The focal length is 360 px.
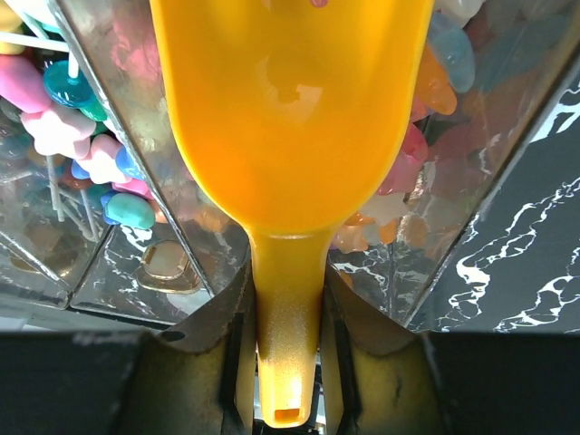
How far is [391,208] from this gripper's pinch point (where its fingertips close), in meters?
0.049

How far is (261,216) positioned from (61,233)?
0.158m

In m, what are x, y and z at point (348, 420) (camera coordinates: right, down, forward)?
(0.011, 0.039, 0.070)

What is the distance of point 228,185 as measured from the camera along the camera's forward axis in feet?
0.309

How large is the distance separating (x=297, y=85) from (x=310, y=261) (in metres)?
0.049

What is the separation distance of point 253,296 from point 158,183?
4.3 cm

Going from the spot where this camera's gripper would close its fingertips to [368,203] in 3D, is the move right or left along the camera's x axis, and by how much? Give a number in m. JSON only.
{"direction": "right", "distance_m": 0.033}

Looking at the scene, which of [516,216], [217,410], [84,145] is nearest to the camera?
[217,410]

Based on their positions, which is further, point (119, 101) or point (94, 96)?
point (94, 96)

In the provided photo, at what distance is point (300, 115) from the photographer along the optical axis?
9.1 centimetres

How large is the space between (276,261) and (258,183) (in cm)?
2.4

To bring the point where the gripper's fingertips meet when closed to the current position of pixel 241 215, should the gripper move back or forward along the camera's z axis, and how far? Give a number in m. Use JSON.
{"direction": "back", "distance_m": 0.053}

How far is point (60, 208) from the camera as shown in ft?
0.617

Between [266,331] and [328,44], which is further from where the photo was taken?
[266,331]

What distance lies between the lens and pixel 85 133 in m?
0.134

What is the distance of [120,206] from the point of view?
17.1 centimetres

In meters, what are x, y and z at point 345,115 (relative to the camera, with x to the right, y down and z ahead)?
(0.013, -0.027, 0.091)

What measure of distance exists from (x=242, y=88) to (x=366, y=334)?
65mm

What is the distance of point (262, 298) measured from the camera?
0.111 meters

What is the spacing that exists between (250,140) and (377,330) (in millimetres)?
56

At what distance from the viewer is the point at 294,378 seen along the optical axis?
12.4 centimetres

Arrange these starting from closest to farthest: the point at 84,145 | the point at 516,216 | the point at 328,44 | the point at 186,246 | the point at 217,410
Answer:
the point at 217,410 < the point at 328,44 < the point at 186,246 < the point at 84,145 < the point at 516,216

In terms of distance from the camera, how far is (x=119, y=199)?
172 millimetres

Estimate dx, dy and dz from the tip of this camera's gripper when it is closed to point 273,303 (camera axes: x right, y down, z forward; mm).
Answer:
(-5, 6, -39)

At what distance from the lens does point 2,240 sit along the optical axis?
7.27 inches

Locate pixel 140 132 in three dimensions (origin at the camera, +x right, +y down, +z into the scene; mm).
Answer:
(-34, -20, 80)

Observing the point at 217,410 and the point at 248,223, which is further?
the point at 248,223
